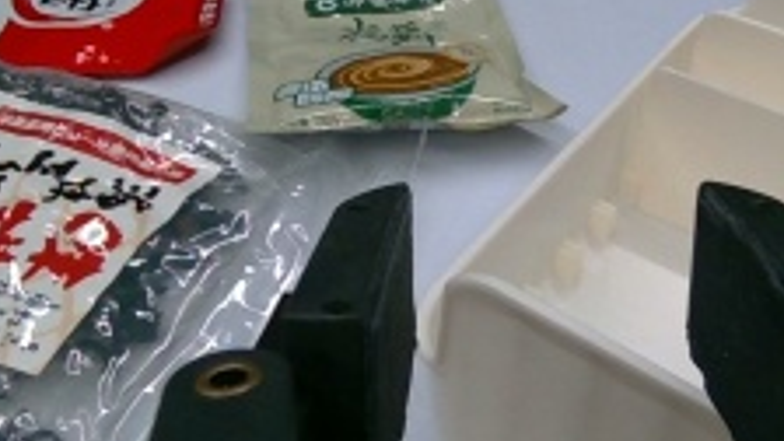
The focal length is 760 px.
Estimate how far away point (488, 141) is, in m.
0.323
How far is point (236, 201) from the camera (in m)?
0.269
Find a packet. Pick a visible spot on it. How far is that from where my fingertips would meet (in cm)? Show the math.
Where the fingertips would meet: pixel (549, 233), depth: about 11.2 cm
Packet: pixel (383, 50), depth: about 34.8 cm
Forward = object depth - fingertip depth = 34.8 - 11.2 = 23.6 cm
Right of the fingertips: about -5.7 cm
Down from the fingertips: about -7.0 cm
Total distance = sqrt(forward^2 + right^2 + down^2) = sqrt(23.6^2 + (-5.7)^2 + (-7.0)^2) = 25.3 cm
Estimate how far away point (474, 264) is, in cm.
19.7
